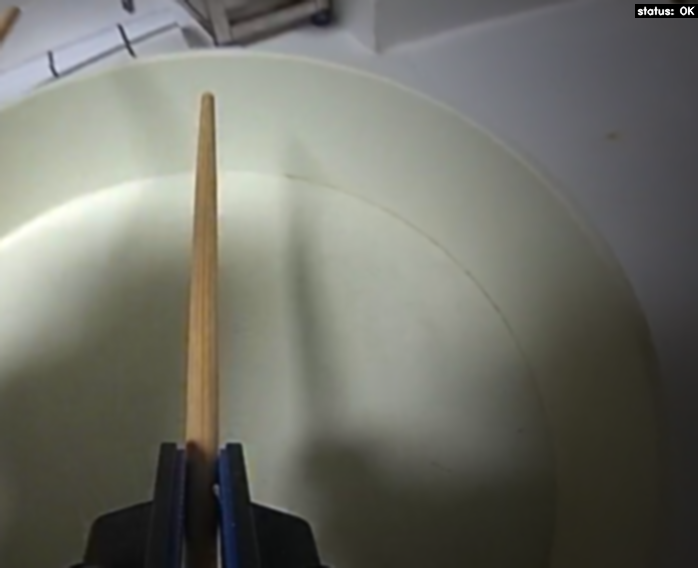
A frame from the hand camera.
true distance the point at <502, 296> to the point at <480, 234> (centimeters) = 2.3
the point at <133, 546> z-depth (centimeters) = 8.2
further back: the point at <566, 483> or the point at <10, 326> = point at <10, 326>
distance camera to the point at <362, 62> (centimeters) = 35.0
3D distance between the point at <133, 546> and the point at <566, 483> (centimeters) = 13.5
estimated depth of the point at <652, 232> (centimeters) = 26.8
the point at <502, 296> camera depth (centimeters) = 21.0
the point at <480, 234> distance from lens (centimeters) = 20.9
